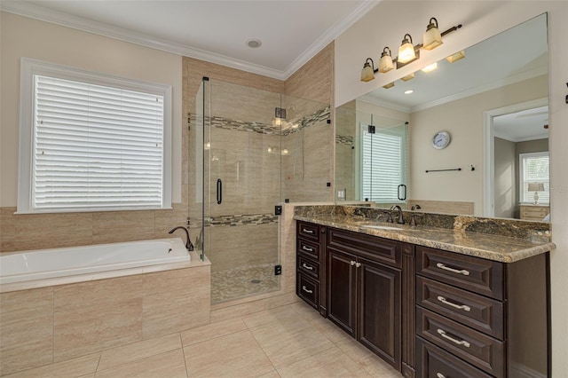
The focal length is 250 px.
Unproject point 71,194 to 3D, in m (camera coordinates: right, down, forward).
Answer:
(-2.26, 0.06, 2.60)

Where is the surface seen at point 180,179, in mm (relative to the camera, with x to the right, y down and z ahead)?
(-1304, -118, 3090)

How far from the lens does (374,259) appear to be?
1.65 metres

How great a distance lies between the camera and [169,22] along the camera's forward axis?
103 inches

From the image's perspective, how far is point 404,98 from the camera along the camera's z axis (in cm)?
207

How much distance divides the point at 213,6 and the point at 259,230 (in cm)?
233

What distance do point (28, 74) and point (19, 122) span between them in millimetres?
488

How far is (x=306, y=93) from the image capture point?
3.31 m

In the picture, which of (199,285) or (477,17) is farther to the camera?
(199,285)

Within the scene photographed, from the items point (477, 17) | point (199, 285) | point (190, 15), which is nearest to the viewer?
point (477, 17)

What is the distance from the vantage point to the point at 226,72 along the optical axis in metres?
3.37

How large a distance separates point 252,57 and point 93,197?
257cm

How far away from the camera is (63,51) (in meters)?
2.56

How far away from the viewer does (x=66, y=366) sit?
1624 mm

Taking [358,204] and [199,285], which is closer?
[199,285]

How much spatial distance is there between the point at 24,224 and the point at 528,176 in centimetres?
408

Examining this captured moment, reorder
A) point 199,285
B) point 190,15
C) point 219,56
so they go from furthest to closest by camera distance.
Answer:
point 219,56, point 190,15, point 199,285

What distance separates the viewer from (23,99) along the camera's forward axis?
2396mm

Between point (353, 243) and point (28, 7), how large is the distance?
3741 millimetres

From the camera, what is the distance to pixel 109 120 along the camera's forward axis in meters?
2.78

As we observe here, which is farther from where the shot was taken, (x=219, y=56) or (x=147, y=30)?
(x=219, y=56)

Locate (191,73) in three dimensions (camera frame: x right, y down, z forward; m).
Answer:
(-1.20, -1.49, 3.16)

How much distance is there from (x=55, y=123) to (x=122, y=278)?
190cm
